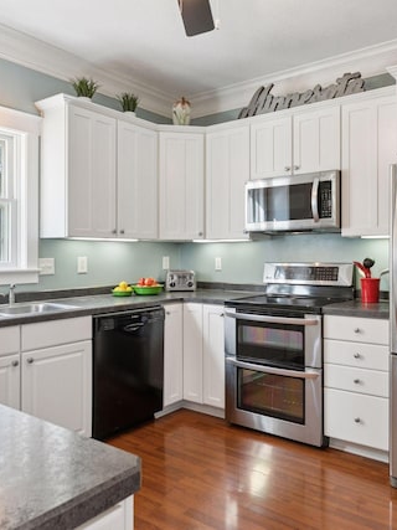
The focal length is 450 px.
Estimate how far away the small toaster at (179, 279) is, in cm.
398.2
